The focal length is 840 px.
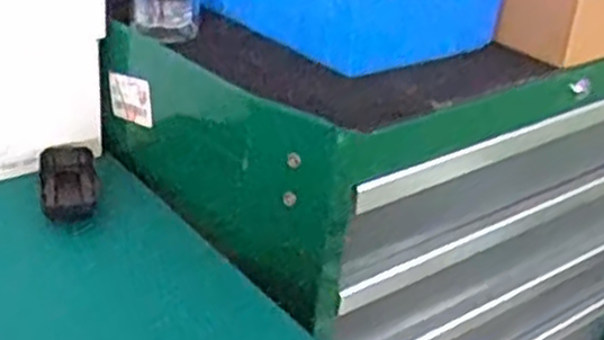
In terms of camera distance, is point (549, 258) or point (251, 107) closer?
point (251, 107)

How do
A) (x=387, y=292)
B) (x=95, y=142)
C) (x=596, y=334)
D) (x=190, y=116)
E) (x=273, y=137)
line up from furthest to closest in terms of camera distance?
1. (x=387, y=292)
2. (x=596, y=334)
3. (x=95, y=142)
4. (x=190, y=116)
5. (x=273, y=137)

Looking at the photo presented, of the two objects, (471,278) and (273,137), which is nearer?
(273,137)

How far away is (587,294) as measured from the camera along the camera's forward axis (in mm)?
1273

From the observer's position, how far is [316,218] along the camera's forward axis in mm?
683

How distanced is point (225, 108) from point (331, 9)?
0.143 metres

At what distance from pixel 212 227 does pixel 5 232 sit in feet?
0.613

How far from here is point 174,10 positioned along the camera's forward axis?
2.808ft

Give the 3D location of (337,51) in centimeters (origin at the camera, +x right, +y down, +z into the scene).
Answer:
(3.1, -10.7, 76.8)

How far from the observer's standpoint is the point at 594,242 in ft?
4.112

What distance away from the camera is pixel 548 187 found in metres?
1.263

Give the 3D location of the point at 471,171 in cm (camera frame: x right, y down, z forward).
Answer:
(26.1, 0.4, 132.9)

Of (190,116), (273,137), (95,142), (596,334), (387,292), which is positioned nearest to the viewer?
(273,137)

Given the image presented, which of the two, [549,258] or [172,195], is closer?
[172,195]

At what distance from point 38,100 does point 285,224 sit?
264 mm

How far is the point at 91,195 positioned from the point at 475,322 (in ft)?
2.681

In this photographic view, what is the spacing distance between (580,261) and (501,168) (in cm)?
17.8

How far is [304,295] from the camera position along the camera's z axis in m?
0.713

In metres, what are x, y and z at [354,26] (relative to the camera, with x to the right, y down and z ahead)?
(0.045, -0.126, 0.753)

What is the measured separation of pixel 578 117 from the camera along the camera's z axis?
116.0 centimetres

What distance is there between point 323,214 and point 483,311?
0.778 meters

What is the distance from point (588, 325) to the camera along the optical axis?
127.9cm

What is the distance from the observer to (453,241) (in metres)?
1.402
